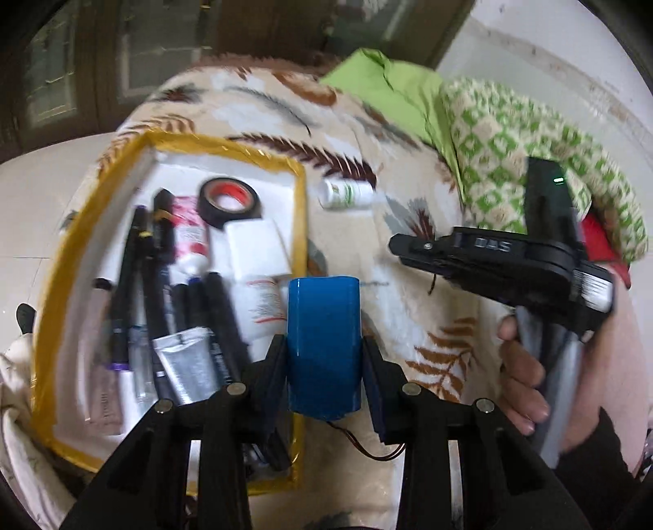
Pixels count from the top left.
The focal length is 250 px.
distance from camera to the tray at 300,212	22cm
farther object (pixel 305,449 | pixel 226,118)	pixel 226,118
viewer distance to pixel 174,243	18cm
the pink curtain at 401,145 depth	not in frame
